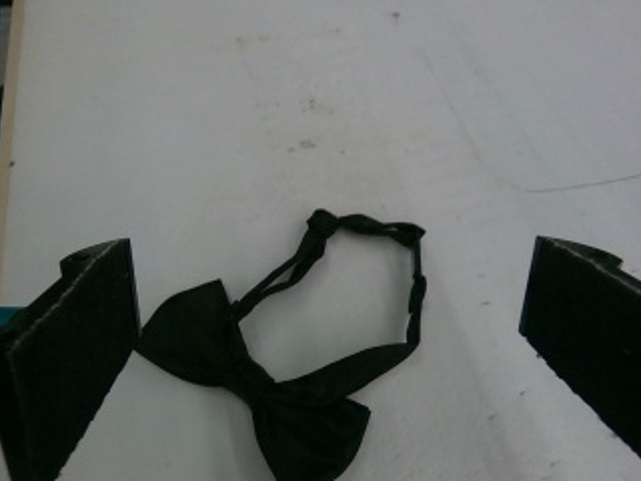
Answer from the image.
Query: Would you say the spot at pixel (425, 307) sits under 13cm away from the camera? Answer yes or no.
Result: No.
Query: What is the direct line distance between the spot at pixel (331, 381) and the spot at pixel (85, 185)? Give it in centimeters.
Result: 15.8
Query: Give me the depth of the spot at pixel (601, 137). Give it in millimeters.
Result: 289
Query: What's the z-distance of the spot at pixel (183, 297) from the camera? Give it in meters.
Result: 0.189
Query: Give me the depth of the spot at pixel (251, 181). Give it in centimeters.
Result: 23.3
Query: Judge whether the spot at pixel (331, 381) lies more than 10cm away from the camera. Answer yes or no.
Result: Yes.
